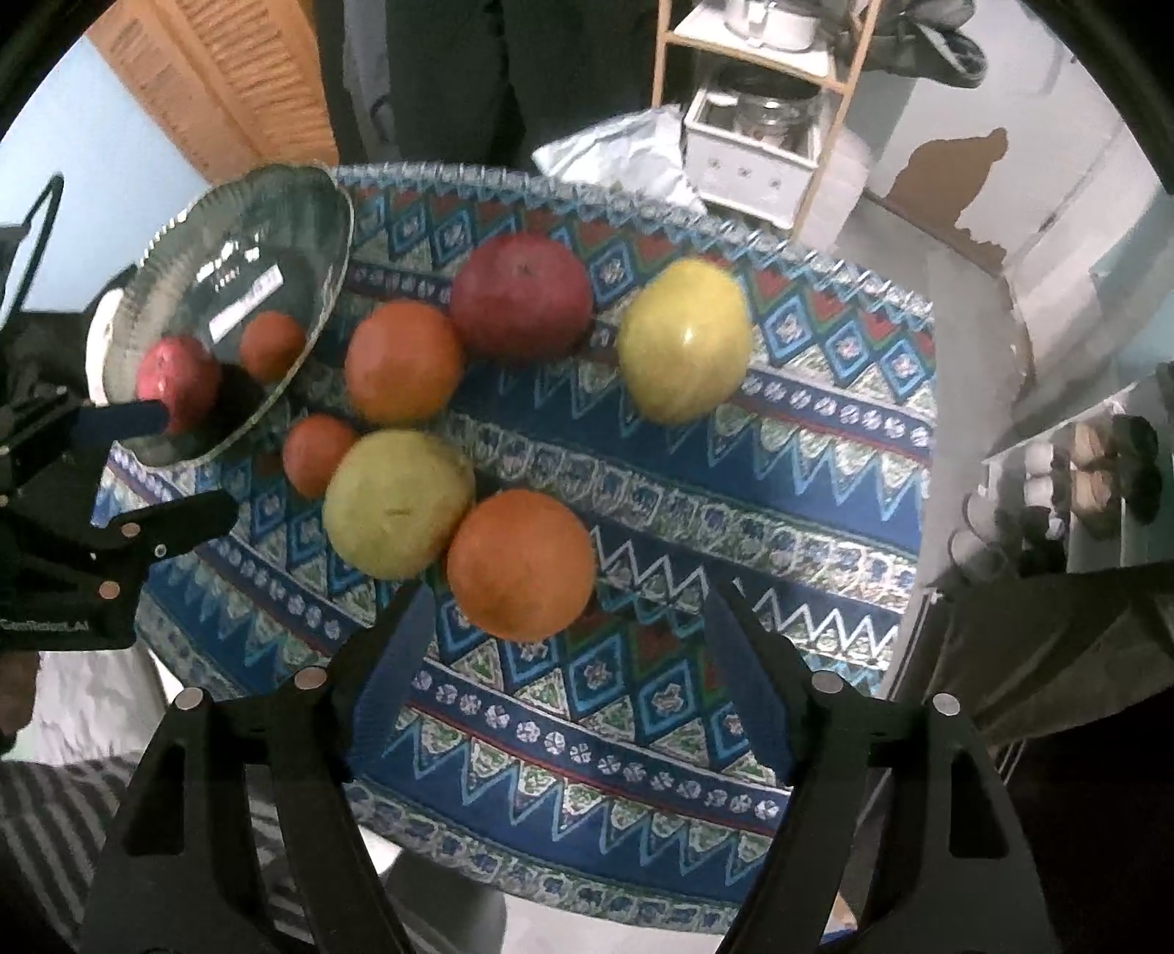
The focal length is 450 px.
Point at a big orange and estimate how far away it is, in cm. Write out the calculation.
Pixel: (519, 568)
Edges: (456, 533), (588, 599)
Apparent size = sqrt((588 - 456)**2 + (599 - 533)**2) = 148 px
Actual size ~ 6.0 cm
Distance = focal length * actual size / apparent size = 450 * 6.0 / 148 = 18.2 cm
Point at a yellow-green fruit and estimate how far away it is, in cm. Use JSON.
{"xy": [682, 346], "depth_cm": 18.3}
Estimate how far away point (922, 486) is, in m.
0.186
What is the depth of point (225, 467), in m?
0.248
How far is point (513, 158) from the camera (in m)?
0.554
